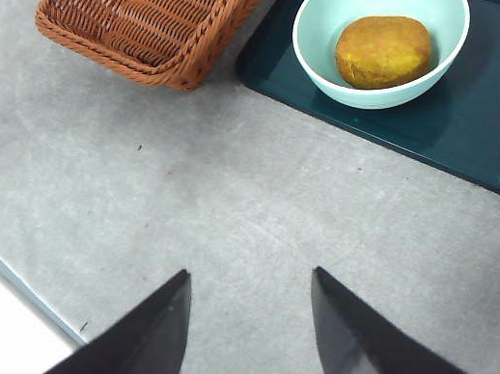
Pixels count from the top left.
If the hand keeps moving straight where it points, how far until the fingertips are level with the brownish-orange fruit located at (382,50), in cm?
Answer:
The brownish-orange fruit located at (382,50): 22.0cm.
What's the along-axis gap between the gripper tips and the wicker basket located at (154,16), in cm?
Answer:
About 37.6cm along the axis.
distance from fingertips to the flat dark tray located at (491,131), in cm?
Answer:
I estimate 26.6cm.
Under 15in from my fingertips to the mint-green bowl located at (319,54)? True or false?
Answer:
true
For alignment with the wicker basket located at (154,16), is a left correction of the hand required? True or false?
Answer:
true
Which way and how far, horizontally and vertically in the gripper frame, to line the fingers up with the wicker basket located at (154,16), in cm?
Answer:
The gripper should go 9.7cm to the left and 6.5cm up.
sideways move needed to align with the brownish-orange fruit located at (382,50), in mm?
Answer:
Estimate: 95mm to the right.
